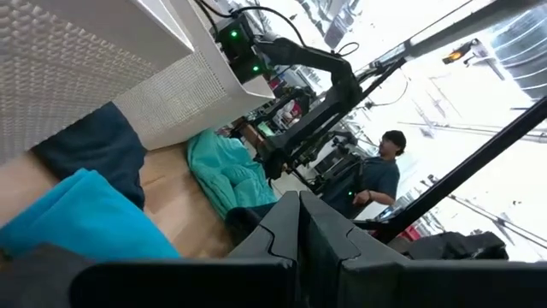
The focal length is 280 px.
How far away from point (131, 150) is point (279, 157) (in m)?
0.432

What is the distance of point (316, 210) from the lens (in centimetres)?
8.5

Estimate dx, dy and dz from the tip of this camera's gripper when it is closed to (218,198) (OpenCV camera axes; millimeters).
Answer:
(-124, 65, 442)

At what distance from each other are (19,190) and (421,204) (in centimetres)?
81.9

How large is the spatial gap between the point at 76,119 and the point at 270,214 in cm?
19.9

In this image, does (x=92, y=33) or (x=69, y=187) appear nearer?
(x=92, y=33)

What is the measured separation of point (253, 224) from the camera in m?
0.429

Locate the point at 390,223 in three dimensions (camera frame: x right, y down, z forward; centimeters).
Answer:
(32.1, 18.9, 77.3)

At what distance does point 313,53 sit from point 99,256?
55.4 centimetres

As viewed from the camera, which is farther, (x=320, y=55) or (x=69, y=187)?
(x=320, y=55)

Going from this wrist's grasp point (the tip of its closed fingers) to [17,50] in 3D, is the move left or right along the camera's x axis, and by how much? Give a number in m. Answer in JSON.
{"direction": "left", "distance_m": 0.111}

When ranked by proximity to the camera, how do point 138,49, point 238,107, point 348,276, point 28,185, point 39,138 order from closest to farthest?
point 348,276, point 138,49, point 39,138, point 28,185, point 238,107

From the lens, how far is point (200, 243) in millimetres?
421

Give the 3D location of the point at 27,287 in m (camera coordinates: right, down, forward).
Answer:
(-0.127, 0.067, 0.141)

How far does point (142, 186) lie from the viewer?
405 mm

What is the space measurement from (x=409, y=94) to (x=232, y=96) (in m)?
4.362

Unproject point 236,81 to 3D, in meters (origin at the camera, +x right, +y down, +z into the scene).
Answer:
(-0.059, -0.112, 0.415)

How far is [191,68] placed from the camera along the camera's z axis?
42.2cm

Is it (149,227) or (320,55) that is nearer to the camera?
(149,227)

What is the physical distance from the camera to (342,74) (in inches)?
27.37

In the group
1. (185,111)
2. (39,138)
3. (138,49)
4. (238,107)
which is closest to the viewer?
(138,49)

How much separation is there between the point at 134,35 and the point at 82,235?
17.0cm

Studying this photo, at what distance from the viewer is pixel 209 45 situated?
16.11 inches

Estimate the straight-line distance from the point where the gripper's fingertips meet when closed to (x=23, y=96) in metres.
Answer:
0.148

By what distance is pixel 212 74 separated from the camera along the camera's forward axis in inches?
16.46

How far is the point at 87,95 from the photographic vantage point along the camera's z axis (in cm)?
17.8

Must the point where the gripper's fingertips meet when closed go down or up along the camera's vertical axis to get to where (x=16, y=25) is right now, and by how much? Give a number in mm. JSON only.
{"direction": "up", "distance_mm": 65}
